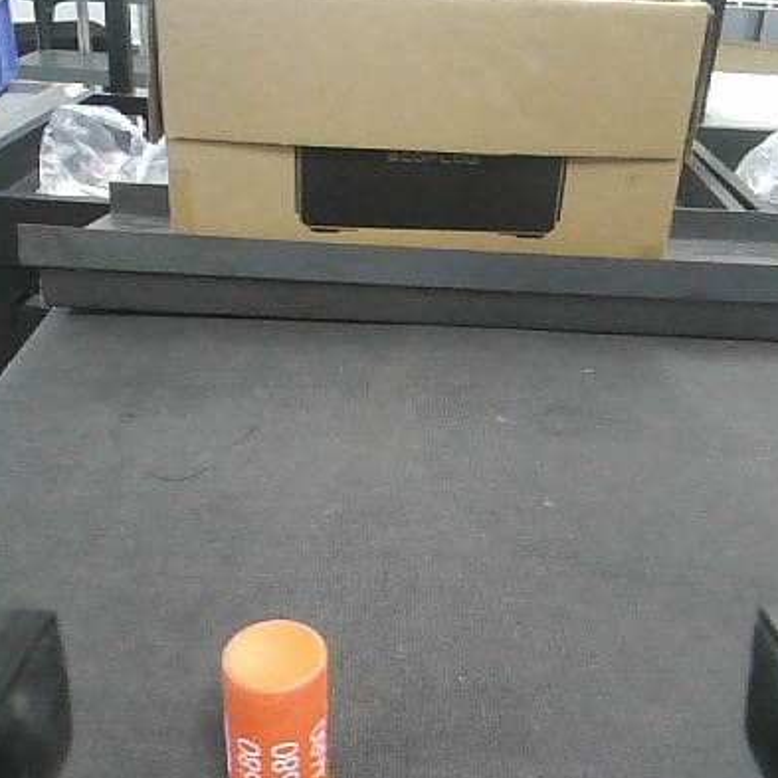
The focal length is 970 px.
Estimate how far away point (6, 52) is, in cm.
160.9
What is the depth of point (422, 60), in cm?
81.3
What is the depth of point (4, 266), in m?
1.30
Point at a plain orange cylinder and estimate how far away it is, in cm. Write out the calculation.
Position in the image: (274, 666)
Endpoints: (224, 721), (327, 721)
Size in the image = 327 - 224 = 103 px
Physical size ≈ 4.4 cm
Depth = focal length × physical size / size in the image = 970 × 4.4 / 103 = 41.4 cm
